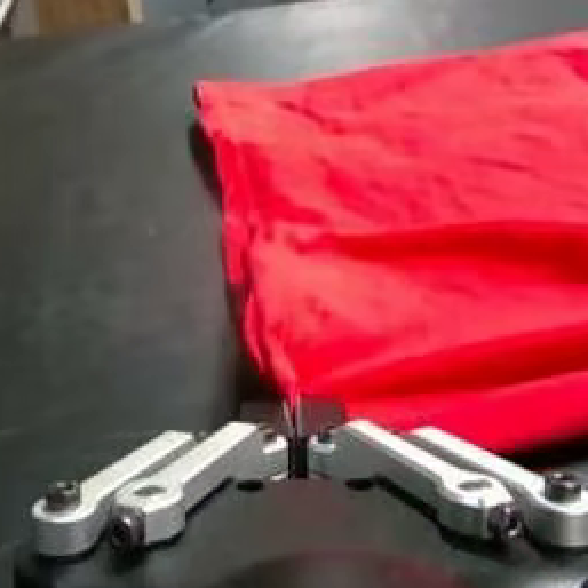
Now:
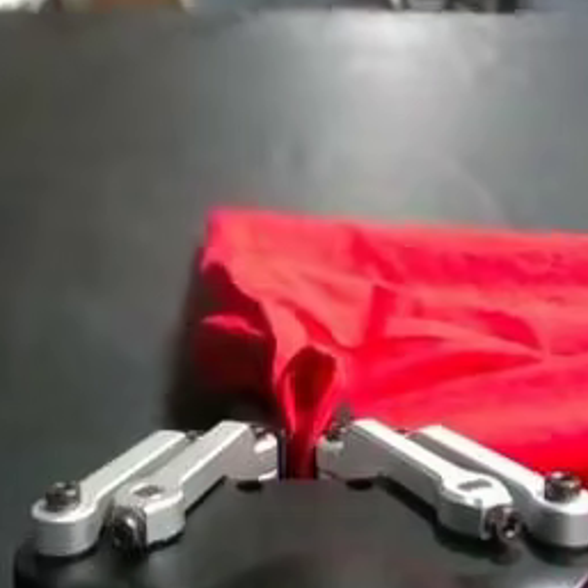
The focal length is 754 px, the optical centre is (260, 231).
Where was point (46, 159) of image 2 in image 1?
[36, 180]
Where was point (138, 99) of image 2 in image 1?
[113, 113]
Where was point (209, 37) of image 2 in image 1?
[169, 46]
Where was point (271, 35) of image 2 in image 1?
[228, 35]
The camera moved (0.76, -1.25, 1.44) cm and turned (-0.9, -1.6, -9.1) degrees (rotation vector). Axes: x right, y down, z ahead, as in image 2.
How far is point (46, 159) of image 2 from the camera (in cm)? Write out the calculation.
In image 1: (36, 180)
Lens distortion: small
Without the rotation = (36, 180) rotated by (0.9, 1.6, 9.1) degrees = (70, 136)
Parallax in x = 70 - 46 = 24 px
Pixels from centre = 70 - 260 = -190 px
Depth = (focal length * move right - pixels from centre * move ahead) / parallax = (754 * 0.76 - (-190) * 1.44) / 24 = (573.04 - (-273.6)) / 24 = 846.64 / 24 = 35.3 cm
